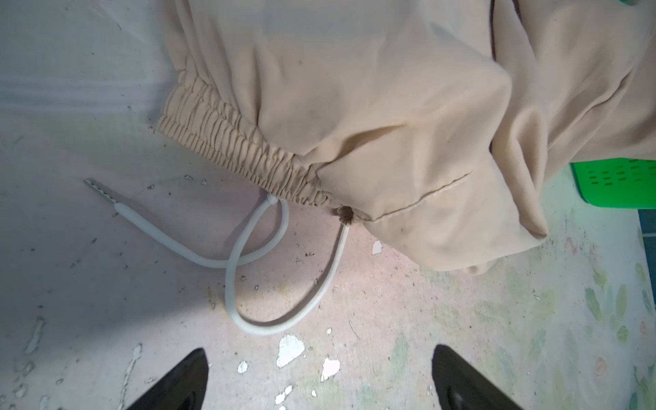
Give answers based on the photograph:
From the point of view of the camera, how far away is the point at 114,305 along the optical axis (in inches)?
5.03

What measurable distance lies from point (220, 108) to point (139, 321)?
0.124 metres

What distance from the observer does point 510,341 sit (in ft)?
0.831

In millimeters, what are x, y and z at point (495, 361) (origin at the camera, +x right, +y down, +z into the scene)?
(186, 137, 242)

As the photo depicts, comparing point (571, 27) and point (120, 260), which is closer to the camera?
point (120, 260)

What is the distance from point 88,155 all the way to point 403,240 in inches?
7.32

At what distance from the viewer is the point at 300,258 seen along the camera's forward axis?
170mm

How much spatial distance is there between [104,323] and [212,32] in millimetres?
155

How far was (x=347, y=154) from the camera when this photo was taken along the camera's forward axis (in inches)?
4.78

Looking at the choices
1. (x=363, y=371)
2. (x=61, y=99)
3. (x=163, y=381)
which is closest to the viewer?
(x=163, y=381)

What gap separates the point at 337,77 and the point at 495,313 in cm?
27.7

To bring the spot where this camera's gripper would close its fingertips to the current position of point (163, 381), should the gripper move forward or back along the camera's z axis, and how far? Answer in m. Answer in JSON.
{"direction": "back", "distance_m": 0.021}

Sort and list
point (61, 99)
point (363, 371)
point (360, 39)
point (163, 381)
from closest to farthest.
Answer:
point (163, 381) < point (360, 39) < point (61, 99) < point (363, 371)

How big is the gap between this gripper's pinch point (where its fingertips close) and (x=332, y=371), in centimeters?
9.6

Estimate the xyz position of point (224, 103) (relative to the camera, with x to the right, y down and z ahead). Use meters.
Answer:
(-0.055, -0.064, 0.133)

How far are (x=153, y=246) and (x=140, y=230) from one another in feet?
0.036

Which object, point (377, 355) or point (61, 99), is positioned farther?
point (377, 355)

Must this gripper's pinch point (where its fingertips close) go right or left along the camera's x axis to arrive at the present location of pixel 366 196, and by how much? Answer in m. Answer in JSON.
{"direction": "right", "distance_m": 0.027}

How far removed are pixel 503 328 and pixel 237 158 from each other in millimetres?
310

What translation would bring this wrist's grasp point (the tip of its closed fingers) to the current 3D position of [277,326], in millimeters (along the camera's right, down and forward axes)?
(-28, 17, 67)

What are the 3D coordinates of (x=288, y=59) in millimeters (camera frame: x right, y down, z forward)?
(-15, -72, 109)

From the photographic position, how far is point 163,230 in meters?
0.139

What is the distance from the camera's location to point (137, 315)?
0.430 ft

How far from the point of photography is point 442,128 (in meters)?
0.117

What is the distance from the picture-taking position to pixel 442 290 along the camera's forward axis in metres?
0.220

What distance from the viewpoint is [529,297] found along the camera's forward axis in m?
0.272

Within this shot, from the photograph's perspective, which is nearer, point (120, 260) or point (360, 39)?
point (360, 39)
